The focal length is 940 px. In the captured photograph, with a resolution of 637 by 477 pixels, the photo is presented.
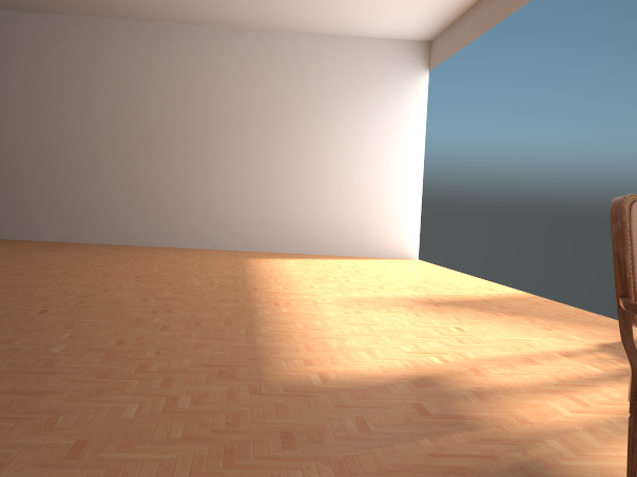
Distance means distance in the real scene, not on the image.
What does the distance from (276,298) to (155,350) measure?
3330 millimetres

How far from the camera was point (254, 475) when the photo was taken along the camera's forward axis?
2.88m

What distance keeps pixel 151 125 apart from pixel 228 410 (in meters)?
13.4

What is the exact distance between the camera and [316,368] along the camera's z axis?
488 centimetres

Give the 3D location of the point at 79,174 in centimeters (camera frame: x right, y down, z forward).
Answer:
(-423, -114, 1660)

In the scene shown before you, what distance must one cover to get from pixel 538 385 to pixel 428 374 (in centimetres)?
56

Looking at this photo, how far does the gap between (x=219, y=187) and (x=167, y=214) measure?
105 cm

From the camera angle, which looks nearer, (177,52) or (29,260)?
(29,260)

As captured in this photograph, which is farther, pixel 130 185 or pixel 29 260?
pixel 130 185

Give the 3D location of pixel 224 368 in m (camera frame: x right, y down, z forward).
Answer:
(-0.48, 0.66, 4.74)

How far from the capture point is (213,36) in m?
16.7

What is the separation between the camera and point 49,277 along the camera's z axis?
9401 mm

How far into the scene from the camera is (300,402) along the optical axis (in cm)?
399

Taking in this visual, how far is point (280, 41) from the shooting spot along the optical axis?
16.8 metres

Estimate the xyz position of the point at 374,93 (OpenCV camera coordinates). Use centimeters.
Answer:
(103, -265, 1700)

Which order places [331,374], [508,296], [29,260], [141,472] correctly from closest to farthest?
1. [141,472]
2. [331,374]
3. [508,296]
4. [29,260]

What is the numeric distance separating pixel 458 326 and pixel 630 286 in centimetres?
433

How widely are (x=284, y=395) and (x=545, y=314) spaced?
474 centimetres

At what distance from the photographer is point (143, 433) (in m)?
3.33

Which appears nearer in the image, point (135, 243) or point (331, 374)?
point (331, 374)

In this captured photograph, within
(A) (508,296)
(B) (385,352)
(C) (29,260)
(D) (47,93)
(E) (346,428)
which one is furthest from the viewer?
(D) (47,93)

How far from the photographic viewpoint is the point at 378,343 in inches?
232

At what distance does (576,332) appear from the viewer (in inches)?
279
